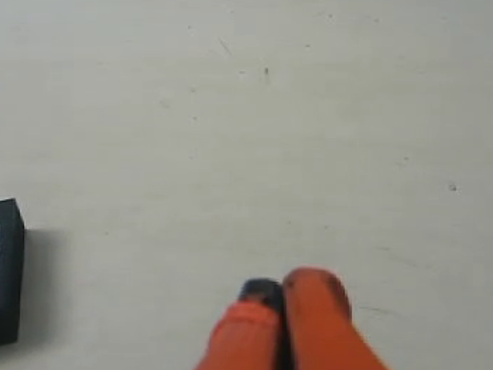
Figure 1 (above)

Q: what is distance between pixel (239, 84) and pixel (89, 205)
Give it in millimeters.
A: 159mm.
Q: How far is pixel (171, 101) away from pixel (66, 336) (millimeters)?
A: 215mm.
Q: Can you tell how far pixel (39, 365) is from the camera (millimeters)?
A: 337mm.
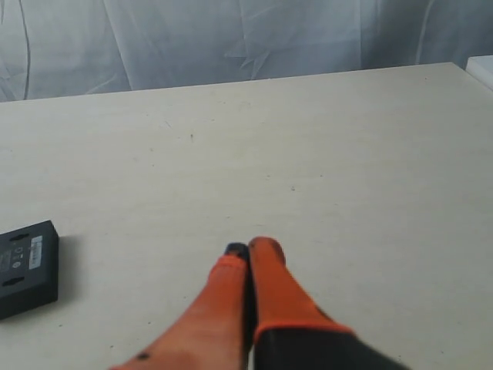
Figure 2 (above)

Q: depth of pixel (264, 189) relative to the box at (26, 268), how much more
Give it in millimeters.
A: 99mm.
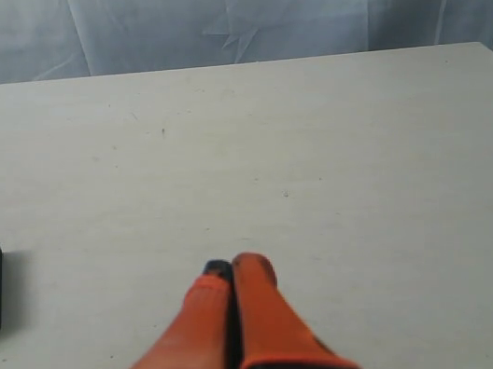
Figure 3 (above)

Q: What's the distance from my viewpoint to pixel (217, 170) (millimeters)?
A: 462mm.
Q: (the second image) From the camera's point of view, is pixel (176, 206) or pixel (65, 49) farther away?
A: Pixel (65, 49).
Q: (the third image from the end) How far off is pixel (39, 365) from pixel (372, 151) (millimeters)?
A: 230mm.
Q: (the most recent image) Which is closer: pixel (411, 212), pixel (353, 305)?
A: Pixel (353, 305).
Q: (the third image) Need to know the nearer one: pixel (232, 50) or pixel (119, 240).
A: Pixel (119, 240).
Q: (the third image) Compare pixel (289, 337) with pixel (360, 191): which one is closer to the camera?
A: Pixel (289, 337).
